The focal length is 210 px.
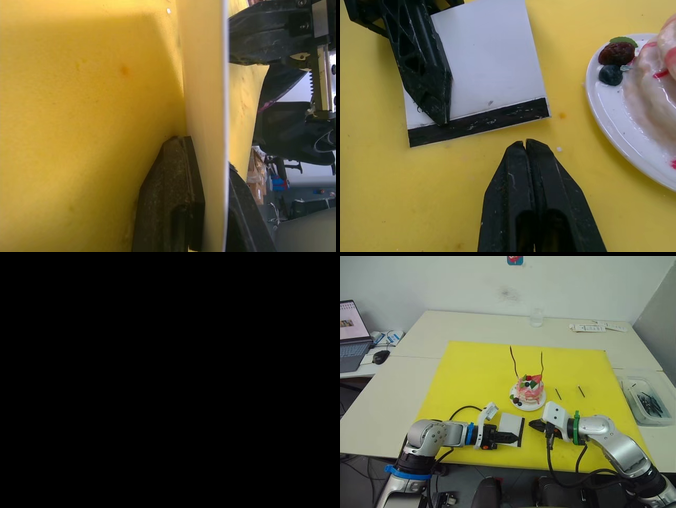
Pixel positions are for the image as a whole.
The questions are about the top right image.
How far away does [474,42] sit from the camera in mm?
119

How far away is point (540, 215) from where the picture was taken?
0.200 ft

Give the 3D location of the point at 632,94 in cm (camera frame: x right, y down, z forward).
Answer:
(7.6, -2.1, 12.2)

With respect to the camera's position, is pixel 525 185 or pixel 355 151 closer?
pixel 525 185

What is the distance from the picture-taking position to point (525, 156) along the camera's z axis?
0.08 meters

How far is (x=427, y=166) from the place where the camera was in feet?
0.37

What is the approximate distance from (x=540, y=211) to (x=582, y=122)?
0.09 m

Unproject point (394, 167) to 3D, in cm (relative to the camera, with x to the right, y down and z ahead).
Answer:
(-6.2, 2.1, 11.2)

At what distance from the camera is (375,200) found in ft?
0.34

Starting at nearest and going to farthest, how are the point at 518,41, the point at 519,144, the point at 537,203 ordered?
the point at 537,203 < the point at 519,144 < the point at 518,41

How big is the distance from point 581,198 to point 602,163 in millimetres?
65

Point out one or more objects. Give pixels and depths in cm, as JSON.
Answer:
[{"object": "small white plate", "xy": [612, 129], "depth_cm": 11.9}]

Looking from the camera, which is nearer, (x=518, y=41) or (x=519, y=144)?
(x=519, y=144)

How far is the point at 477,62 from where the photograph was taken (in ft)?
0.39

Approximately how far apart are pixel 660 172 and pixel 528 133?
2.90 inches

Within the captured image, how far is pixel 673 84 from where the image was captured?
10.1 cm

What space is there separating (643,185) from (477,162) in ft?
0.31

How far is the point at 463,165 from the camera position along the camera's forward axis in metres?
0.11
